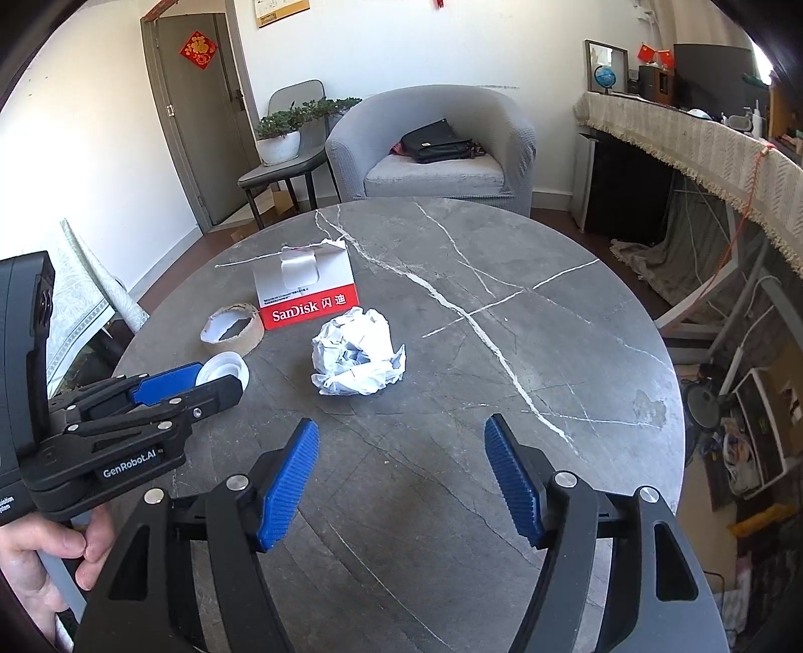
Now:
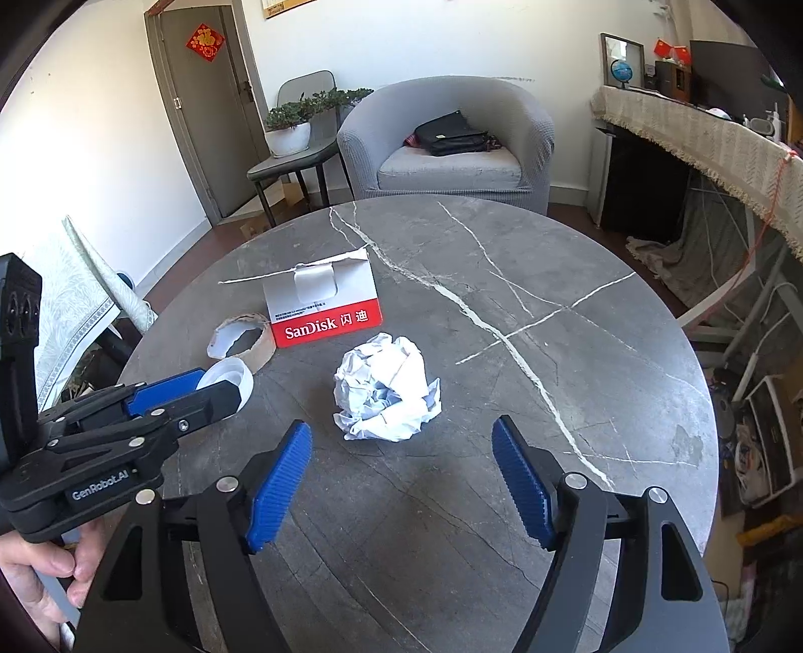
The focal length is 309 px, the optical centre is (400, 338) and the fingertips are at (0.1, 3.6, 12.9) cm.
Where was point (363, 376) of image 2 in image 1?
[336, 337]
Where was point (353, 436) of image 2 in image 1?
[326, 390]
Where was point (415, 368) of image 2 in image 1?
[382, 334]
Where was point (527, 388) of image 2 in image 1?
[487, 356]
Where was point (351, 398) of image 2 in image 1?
[325, 357]
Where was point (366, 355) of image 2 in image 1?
[340, 324]
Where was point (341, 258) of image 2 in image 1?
[321, 244]
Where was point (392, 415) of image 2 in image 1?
[360, 371]
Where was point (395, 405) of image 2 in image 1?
[364, 364]
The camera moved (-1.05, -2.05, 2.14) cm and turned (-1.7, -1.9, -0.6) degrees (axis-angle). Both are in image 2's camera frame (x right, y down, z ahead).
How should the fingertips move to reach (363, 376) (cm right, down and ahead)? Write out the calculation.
Same point in image 1: (336, 337)
Lens distortion: small
Without the rotation = (336, 337) rotated by (1.7, 1.9, 0.6) degrees = (347, 327)
Shift in y = 327 - 376 = -49 px
Pixels from centre = 327 - 338 = -11 px
Depth = (focal length * move down - pixels from centre * move ahead) / shift = (309 * (-2.05) - (-11) * 2.14) / (-49) = (-633.45 - (-23.54)) / (-49) = -609.91 / (-49) = 12.4 cm
Right of the camera = (x - centre x) * depth / focal length = (363 - 400) * 12.4 / 309 = -1.5 cm
Down from the camera = (y - centre y) * depth / focal length = (376 - 338) * 12.4 / 309 = 1.5 cm
From the fingertips = (right, down, depth) - fingertips = (-1.5, 1.5, 12.4) - (0.1, 3.6, 12.9) = (-1.6, -2.1, -0.5) cm
Is that point where the fingertips would close? no
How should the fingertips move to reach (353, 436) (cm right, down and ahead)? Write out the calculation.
Same point in image 1: (326, 390)
Lens distortion: small
Without the rotation = (326, 390) rotated by (1.7, 1.9, 0.6) degrees = (337, 380)
Shift in y = 380 - 436 = -56 px
Pixels from centre = 380 - 338 = 42 px
Depth = (focal length * move down - pixels from centre * move ahead) / shift = (309 * (-2.05) - 42 * 2.14) / (-56) = (-633.45 - 89.88) / (-56) = -723.33 / (-56) = 12.9 cm
Right of the camera: about -2.1 cm
Down from the camera: about 4.3 cm
From the fingertips = (right, down, depth) - fingertips = (-2.1, 4.3, 12.9) - (0.1, 3.6, 12.9) = (-2.2, 0.7, 0.0) cm
Is that point where the fingertips would close? maybe
